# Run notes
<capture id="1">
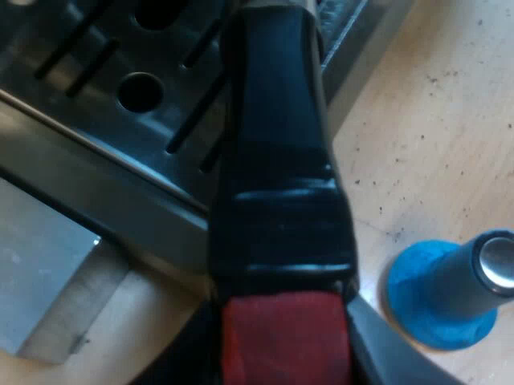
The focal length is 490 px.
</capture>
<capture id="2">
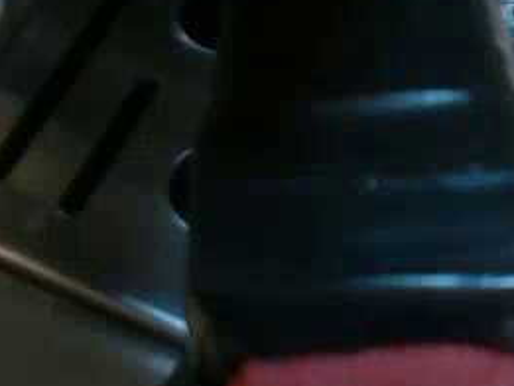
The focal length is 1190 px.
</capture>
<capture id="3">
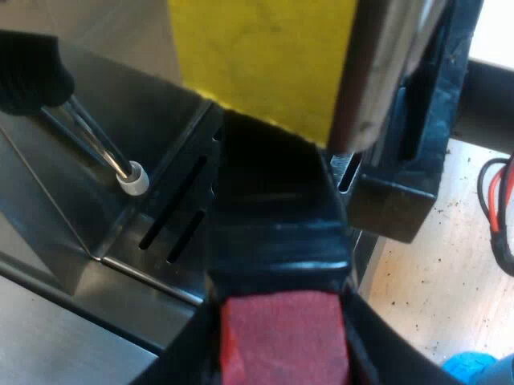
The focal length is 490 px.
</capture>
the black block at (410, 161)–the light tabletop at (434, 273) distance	8 inches
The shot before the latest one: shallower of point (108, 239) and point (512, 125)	Point (512, 125)
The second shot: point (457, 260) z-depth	3 inches
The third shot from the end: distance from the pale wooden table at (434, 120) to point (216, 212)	8 inches
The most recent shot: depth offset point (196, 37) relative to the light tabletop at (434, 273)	-9 inches
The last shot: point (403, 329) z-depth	11 inches
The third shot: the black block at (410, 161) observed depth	5 inches
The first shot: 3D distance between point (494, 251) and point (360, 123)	5 inches
